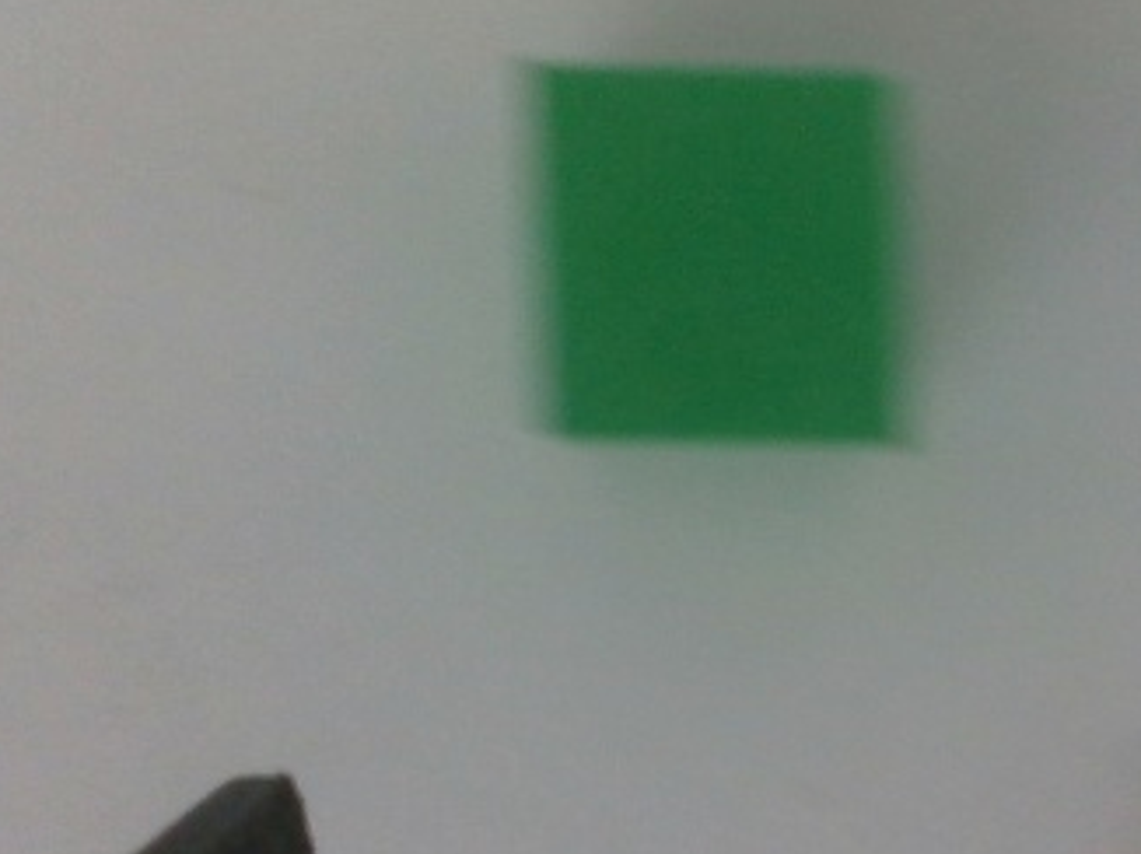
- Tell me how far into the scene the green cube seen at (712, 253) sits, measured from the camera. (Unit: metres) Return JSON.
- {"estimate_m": 0.213}
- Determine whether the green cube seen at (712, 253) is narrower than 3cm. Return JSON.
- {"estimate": false}
